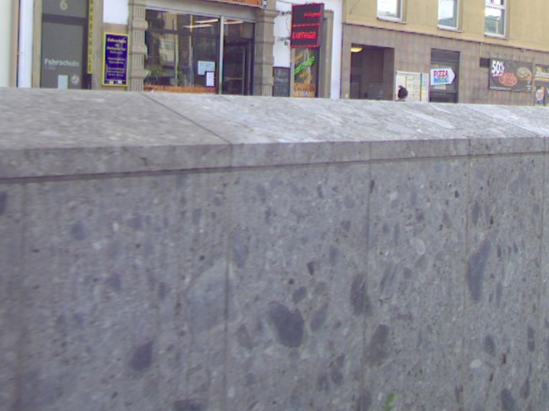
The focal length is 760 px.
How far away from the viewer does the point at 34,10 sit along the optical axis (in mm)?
13341

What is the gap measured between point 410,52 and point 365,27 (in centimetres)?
223

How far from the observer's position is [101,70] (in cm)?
1453

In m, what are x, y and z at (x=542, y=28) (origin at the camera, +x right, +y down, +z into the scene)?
(9.39, -6.05, 27.24)

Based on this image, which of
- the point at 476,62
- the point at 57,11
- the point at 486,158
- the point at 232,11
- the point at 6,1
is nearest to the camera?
the point at 486,158

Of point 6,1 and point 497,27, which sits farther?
point 497,27

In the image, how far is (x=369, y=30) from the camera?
66.7 ft

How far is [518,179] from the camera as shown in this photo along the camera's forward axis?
10.3 feet

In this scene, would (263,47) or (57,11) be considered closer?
(57,11)

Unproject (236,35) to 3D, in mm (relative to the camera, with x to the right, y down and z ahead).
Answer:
(-892, -3831, 17438)

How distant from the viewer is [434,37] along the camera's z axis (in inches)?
890

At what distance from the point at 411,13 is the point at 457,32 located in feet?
8.33

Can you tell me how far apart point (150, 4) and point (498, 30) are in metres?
14.1

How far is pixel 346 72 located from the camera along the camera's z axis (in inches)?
782

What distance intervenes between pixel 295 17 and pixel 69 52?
19.2 feet

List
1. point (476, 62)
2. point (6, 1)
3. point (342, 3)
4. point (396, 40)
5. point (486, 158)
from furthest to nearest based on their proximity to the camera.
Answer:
1. point (476, 62)
2. point (396, 40)
3. point (342, 3)
4. point (6, 1)
5. point (486, 158)

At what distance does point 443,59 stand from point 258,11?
7786 millimetres

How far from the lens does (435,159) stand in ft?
8.81

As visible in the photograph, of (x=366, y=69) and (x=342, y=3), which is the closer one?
(x=342, y=3)

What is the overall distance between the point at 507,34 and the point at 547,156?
2376cm

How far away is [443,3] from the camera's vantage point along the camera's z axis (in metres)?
23.0

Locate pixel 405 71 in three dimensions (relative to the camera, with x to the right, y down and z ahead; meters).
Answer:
(3.69, -3.70, 21.71)

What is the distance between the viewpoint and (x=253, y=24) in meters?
17.8
